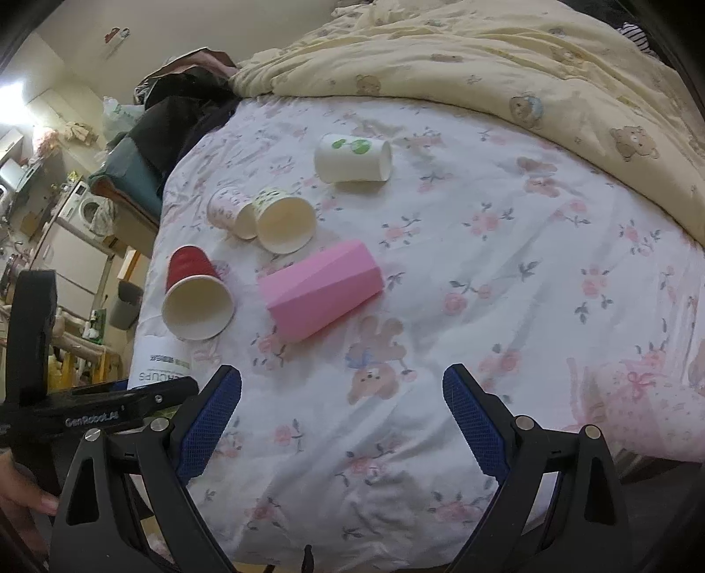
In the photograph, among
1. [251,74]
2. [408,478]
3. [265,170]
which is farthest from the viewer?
[251,74]

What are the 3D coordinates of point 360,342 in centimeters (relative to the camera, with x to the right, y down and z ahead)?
(1.6, 4.3, 23.5)

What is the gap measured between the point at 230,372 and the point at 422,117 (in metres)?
0.404

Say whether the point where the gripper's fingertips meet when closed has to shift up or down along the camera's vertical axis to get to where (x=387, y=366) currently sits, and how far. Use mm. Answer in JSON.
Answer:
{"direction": "down", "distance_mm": 23}

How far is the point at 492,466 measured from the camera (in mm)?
63

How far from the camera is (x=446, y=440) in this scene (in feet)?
0.541

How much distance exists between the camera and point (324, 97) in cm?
48.9

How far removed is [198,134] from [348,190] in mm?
733

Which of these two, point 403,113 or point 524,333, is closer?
point 524,333

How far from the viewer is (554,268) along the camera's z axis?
182 mm

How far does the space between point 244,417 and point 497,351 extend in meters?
0.240

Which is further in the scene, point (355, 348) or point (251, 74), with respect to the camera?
point (251, 74)

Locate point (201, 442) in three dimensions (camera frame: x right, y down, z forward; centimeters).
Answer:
(-4.8, 5.1, 7.3)

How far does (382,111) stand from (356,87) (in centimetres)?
10.1

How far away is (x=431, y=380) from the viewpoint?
7.76 inches

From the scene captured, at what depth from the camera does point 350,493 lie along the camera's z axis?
16.9 cm

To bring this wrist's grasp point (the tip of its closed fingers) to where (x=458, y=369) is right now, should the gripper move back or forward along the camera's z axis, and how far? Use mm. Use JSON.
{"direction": "back", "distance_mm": 26}

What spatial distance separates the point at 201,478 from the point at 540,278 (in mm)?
386

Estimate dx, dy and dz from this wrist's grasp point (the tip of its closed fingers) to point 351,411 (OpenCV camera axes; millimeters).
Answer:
(7, 58, 74)

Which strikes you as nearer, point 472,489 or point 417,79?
point 472,489

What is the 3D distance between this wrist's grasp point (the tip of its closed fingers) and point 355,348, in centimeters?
10.6

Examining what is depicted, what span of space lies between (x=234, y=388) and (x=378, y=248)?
209mm

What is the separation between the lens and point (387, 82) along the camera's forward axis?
1.158 ft

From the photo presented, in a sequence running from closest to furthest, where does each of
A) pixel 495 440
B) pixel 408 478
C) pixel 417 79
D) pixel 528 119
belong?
pixel 495 440 → pixel 408 478 → pixel 528 119 → pixel 417 79

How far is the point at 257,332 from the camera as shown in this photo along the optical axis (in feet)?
0.940

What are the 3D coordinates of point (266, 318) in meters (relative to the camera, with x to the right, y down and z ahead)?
(-0.083, 0.028, 0.291)

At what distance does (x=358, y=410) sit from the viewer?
201 mm
